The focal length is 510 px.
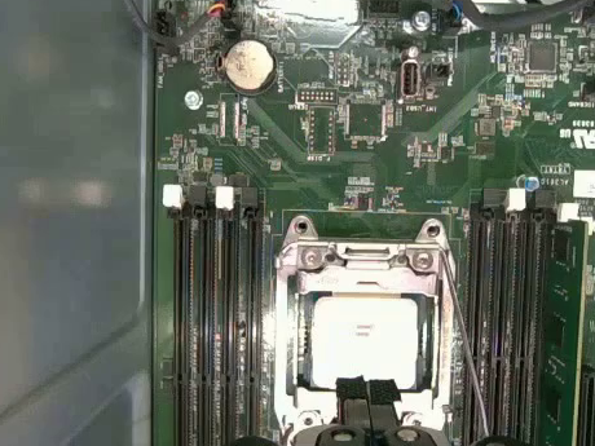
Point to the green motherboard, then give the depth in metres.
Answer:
[443,146], 0.215 metres

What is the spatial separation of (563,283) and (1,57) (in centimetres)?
20.2

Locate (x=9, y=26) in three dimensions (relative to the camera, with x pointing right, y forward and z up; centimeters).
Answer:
(-6.9, 12.7, 4.8)

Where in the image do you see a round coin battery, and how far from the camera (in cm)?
(246,63), 21.2 cm

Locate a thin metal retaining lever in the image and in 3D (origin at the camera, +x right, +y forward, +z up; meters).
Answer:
(467, 354), at (0.074, 0.219, -0.057)

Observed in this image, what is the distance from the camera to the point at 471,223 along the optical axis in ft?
0.708

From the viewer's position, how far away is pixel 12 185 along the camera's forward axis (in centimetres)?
13.3

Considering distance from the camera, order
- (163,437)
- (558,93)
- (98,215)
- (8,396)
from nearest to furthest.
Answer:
(8,396)
(98,215)
(558,93)
(163,437)

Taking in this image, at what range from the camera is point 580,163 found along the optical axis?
21.2 cm

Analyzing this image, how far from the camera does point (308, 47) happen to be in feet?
0.708

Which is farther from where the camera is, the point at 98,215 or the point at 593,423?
the point at 593,423

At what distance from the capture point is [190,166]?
0.224 metres

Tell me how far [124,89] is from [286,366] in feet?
0.433

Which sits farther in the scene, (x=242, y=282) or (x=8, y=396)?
(x=242, y=282)

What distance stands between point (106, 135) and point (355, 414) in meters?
0.126

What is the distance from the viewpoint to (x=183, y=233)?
223mm

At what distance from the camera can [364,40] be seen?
0.214m

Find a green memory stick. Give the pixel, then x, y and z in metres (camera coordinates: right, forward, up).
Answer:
[562, 340], at (0.106, 0.198, -0.047)

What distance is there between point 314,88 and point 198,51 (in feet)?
0.171

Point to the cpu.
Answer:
(364,338)

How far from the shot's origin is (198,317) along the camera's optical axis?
22.7 cm

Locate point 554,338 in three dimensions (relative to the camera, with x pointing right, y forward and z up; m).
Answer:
(0.107, 0.206, -0.048)
